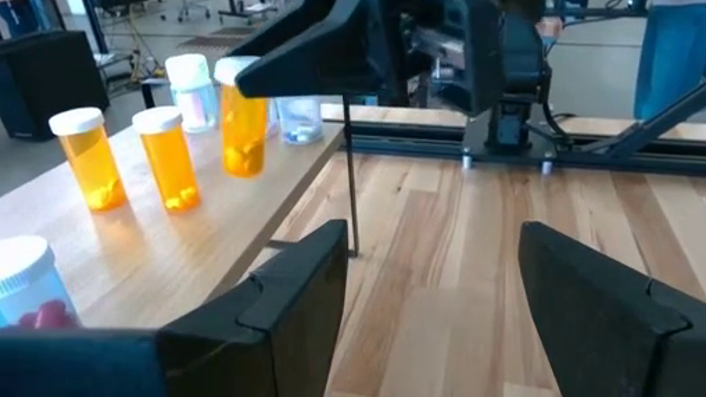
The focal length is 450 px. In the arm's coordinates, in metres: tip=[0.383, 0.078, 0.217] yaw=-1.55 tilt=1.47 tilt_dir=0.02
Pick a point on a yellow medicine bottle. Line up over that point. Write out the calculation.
Yellow medicine bottle: pixel (75, 125)
Spot straight below the gripper: below the picture
Error right in the picture ≈ -0.204 m
Error up in the picture ≈ 0.156 m
Picture right, in the arm's axes = (cos(yaw), sin(yaw)) = (cos(-1.55), sin(-1.55)) = (0.021, -1.000)
Picture up, in the arm's axes = (-sin(yaw), cos(yaw)) = (1.000, 0.021)
Move = error right × picture right + error up × picture up = -0.204 × (0.021, -1.000) + 0.156 × (1.000, 0.021) = (0.152, 0.207) m
Target = tip + move = (0.383, 0.078) + (0.152, 0.207) = (0.535, 0.285) m
Length of the move = √(0.152² + 0.207²) = 0.257 m
Lined up to begin with (within 0.02 m)? 0.257 ≥ 0.02, so no
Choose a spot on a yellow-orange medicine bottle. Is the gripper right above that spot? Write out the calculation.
Yellow-orange medicine bottle: pixel (246, 120)
Spot straight below the gripper: below the picture
Error right in the picture ≈ -0.089 m
Error up in the picture ≈ 0.126 m
Picture right, in the arm's axes = (cos(yaw), sin(yaw)) = (cos(-1.55), sin(-1.55)) = (0.021, -1.000)
Picture up, in the arm's axes = (-sin(yaw), cos(yaw)) = (1.000, 0.021)
Move = error right × picture right + error up × picture up = -0.089 × (0.021, -1.000) + 0.126 × (1.000, 0.021) = (0.124, 0.092) m
Target = tip + move = (0.383, 0.078) + (0.124, 0.092) = (0.507, 0.170) m
Length of the move = √(0.124² + 0.092²) = 0.154 m
Lined up (within 0.02 m)? 0.154 ≥ 0.02, so no
